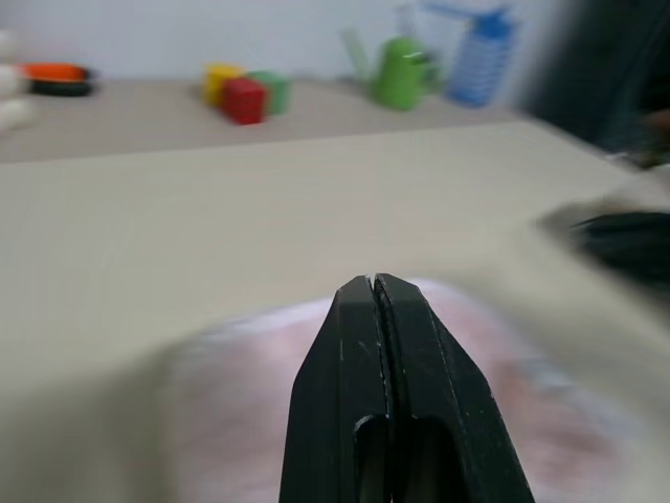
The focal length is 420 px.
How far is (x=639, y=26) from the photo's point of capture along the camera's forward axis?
79.3cm

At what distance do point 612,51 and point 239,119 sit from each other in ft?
2.720

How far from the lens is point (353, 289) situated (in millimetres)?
87

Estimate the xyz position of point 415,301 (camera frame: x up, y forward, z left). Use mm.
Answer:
(-9, 78, -15)

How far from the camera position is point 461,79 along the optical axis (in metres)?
0.711

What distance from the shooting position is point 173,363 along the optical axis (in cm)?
19.7

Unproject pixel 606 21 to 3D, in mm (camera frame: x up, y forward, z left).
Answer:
(483, 851, -566)

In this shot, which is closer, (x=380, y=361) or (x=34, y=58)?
(x=380, y=361)

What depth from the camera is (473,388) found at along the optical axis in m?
0.063

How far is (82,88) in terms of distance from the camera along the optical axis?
0.429 metres

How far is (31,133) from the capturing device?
359mm

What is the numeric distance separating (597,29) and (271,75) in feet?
2.580

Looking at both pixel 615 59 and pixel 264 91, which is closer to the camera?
pixel 264 91

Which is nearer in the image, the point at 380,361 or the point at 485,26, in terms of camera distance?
the point at 380,361

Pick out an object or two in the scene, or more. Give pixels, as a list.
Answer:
- blurred pink towel (241, 398)

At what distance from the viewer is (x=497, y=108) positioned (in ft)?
2.561

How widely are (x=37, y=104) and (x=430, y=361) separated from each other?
486 mm
